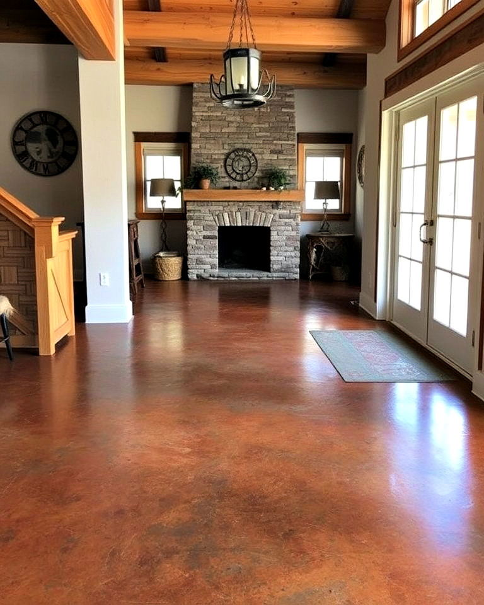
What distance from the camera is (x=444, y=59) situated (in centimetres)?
439

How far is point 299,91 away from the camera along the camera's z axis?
9.30m

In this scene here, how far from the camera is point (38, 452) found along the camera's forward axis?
2992 mm

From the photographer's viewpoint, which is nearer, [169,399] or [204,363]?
[169,399]

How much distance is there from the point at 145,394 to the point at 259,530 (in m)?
1.78

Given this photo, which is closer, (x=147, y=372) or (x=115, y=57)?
(x=147, y=372)

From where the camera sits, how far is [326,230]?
952 centimetres

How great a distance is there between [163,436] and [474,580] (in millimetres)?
1725

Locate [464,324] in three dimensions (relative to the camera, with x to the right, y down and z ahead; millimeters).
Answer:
(1626, 163, 4320)

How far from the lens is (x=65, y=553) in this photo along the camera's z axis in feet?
7.02

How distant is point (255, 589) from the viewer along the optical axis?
194cm

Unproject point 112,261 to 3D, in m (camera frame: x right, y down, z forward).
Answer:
(-1.32, -0.42, 6.02)

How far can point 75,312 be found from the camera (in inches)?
256

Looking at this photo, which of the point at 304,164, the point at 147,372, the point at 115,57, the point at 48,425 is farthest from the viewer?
the point at 304,164

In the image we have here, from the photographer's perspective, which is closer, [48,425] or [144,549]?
[144,549]

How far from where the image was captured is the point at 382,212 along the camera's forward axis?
6.13 m

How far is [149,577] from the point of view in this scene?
200cm

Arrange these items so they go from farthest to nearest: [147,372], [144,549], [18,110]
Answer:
[18,110], [147,372], [144,549]

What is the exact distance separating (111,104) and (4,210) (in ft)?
5.67

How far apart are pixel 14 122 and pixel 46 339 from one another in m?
4.33

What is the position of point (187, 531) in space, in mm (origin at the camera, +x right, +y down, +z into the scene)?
(-210, 881, 2277)

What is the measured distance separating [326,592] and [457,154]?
3.50m

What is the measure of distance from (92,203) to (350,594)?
4818 mm
